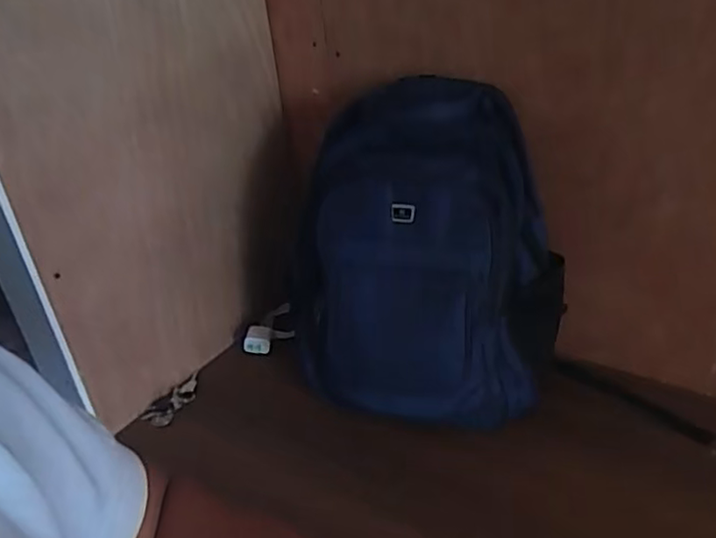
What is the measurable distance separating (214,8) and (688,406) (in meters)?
0.87

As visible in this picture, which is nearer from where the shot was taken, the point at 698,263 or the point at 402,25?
the point at 698,263

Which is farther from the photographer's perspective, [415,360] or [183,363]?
[183,363]

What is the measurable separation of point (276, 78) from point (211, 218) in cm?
28.1

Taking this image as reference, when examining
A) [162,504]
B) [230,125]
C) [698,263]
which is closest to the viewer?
[162,504]

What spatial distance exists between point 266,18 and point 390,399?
0.66 meters

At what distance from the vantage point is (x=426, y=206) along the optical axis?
84.0cm

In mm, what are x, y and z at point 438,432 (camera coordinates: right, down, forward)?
(110, 222, 890)

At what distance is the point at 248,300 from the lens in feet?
3.72

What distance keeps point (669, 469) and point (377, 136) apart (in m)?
0.55

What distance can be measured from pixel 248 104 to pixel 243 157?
8.5 cm

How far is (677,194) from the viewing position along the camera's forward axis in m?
0.85

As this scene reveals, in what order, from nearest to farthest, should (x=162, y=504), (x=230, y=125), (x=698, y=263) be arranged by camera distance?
(x=162, y=504) → (x=698, y=263) → (x=230, y=125)

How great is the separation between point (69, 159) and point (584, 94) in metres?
0.64

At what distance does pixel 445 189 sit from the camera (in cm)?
82.9

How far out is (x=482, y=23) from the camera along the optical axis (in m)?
1.00

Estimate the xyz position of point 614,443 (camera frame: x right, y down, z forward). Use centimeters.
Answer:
(33.0, 22.5, 83.9)

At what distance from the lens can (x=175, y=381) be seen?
40.52 inches

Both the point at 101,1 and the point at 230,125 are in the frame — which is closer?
the point at 101,1

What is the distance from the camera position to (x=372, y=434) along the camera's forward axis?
3.023ft

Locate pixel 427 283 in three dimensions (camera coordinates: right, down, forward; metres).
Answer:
(0.090, 0.019, 0.851)

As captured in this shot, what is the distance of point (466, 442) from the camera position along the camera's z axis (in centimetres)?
87.2

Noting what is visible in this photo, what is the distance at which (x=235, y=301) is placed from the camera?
1108mm
